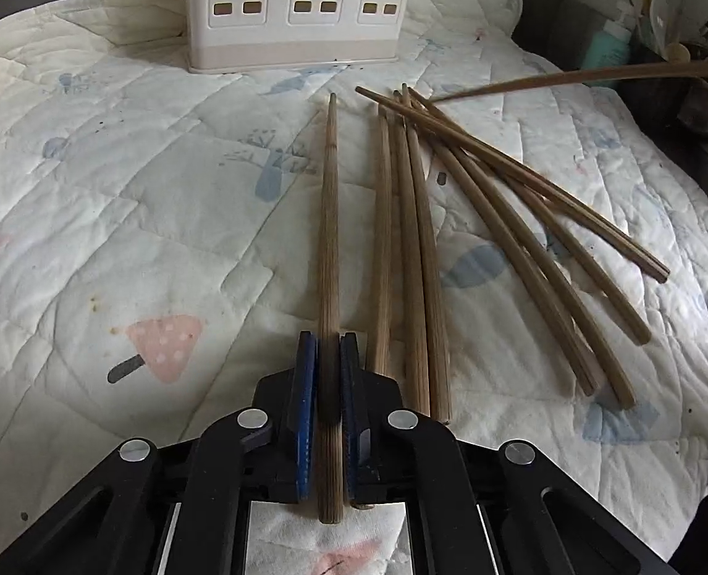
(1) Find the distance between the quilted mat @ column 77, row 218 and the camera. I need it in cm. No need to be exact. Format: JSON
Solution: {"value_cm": 14}
